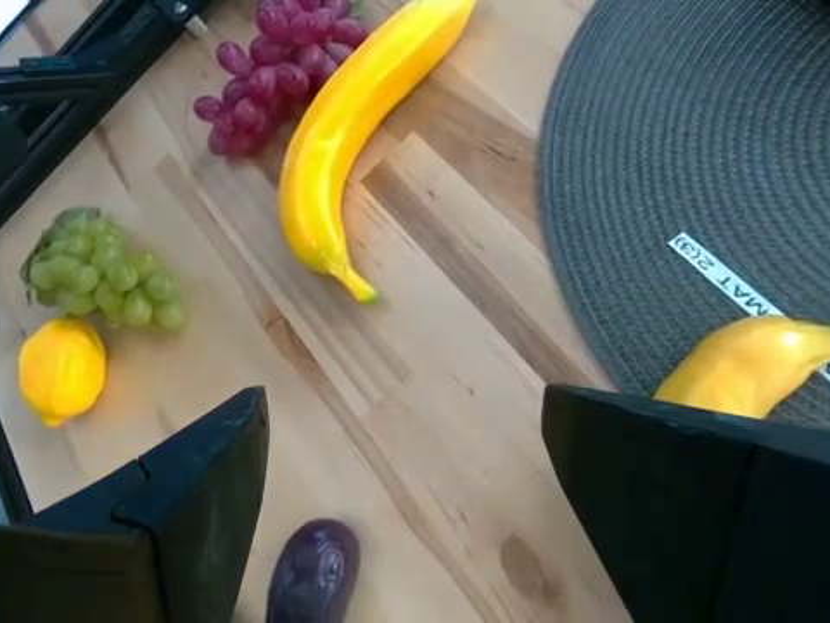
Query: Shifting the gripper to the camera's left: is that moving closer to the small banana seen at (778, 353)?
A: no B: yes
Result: A: no
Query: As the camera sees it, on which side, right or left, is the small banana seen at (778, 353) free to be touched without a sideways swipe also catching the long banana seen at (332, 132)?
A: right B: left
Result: A: right
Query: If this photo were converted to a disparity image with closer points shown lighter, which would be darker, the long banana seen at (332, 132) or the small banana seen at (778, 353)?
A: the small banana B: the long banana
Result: B: the long banana
